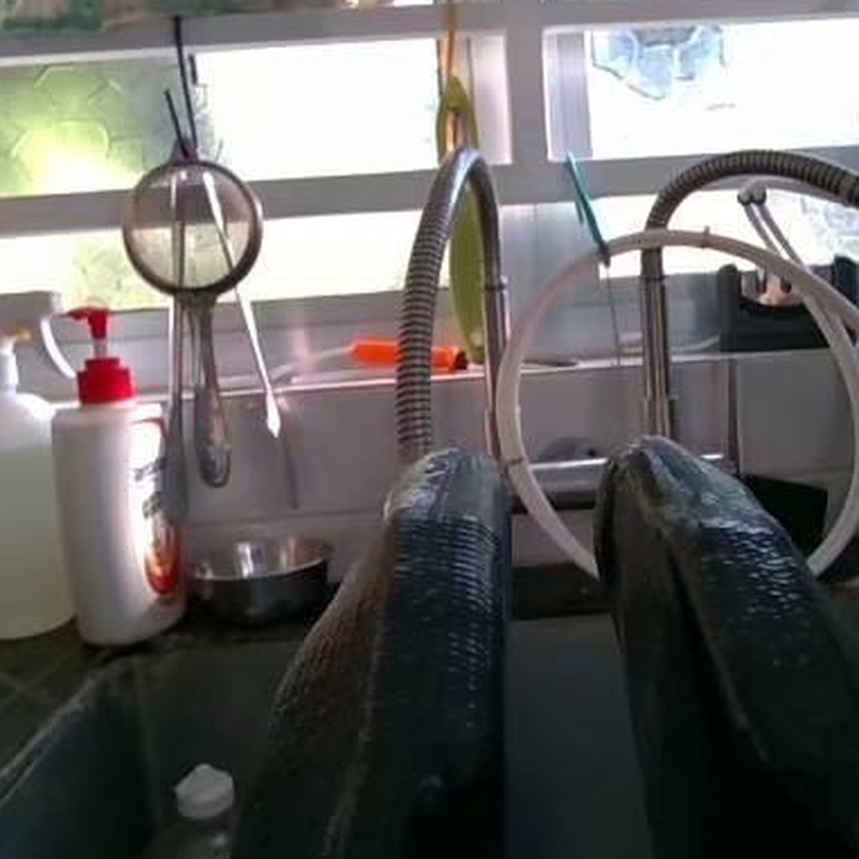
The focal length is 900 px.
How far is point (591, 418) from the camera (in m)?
0.57
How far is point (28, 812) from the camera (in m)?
0.38
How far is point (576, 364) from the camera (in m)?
0.58
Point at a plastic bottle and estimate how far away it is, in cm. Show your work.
Location: (120, 544)
Endpoints: (89, 310), (134, 640)
Size in the image = √((134 - 89)² + (640 - 310)²) = 333 px
True size ≈ 18.9 cm
Distance from the camera = focal length · true size / size in the image = 900 · 18.9 / 333 = 51.1 cm
